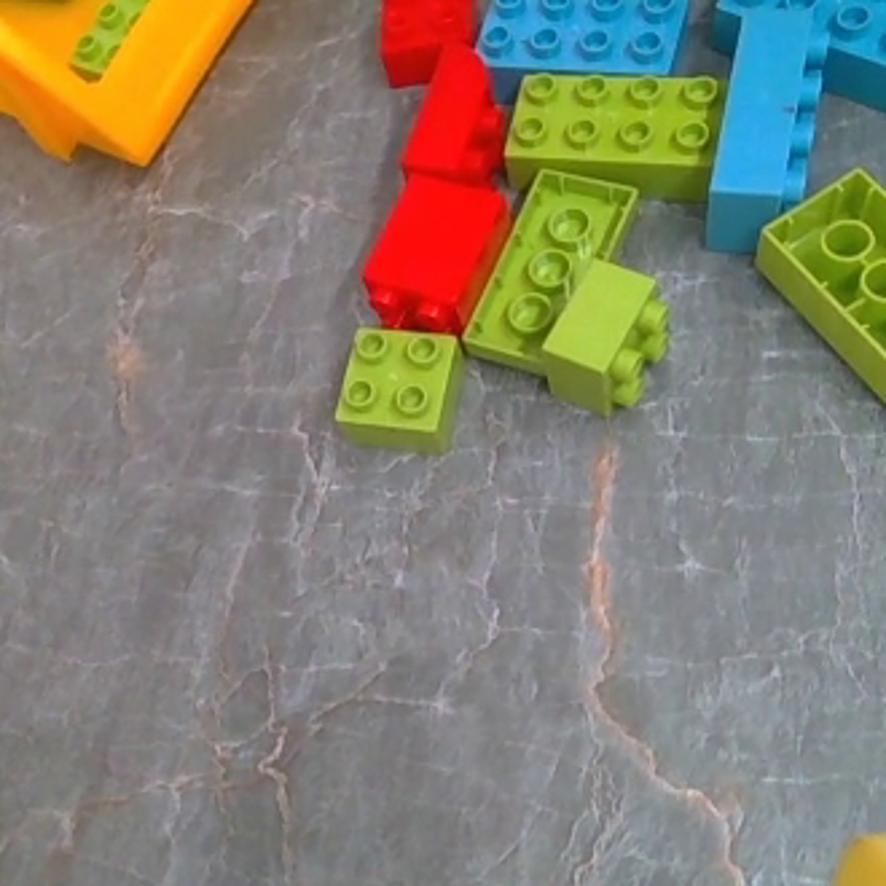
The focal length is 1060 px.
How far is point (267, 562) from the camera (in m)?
0.33
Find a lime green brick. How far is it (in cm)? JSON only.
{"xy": [643, 132], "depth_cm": 32.0}
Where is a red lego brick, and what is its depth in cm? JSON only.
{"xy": [428, 12], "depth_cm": 35.7}
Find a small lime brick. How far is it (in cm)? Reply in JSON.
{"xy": [404, 374], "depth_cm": 31.7}
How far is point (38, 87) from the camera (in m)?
0.35
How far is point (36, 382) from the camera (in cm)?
38.3
